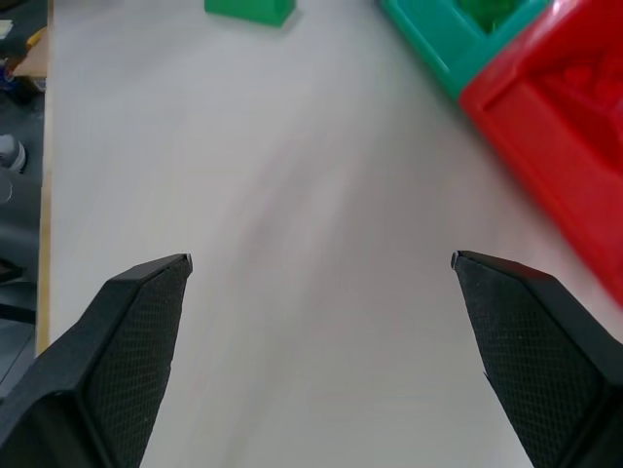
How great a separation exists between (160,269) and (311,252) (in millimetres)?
110

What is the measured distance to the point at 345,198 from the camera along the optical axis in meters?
0.202

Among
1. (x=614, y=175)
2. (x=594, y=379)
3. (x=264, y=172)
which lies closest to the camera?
(x=594, y=379)

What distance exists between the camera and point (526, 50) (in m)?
0.154

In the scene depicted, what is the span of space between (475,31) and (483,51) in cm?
1.2

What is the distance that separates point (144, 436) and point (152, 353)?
0.60 inches

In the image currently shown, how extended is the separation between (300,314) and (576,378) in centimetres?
12.3

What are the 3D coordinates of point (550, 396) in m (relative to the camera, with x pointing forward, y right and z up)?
(0.065, 0.042, -0.028)

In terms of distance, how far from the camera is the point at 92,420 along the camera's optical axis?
56 millimetres

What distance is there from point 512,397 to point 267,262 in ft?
0.422

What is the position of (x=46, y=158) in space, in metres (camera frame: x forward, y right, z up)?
(0.241, -0.165, 0.047)

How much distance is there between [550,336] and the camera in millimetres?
65

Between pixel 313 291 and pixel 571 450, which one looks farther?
pixel 313 291

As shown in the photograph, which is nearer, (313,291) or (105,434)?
(105,434)

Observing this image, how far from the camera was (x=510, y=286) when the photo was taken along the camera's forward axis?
7.7 cm

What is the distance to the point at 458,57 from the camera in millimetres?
179

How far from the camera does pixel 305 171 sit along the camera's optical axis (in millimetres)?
214

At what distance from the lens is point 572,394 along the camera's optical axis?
60 millimetres

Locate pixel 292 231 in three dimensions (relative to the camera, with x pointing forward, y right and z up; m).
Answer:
(0.196, -0.007, 0.001)

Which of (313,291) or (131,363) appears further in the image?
(313,291)

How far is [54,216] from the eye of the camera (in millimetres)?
215

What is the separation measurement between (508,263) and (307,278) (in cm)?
10.8

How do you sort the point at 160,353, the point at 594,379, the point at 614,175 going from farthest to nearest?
the point at 614,175 → the point at 160,353 → the point at 594,379
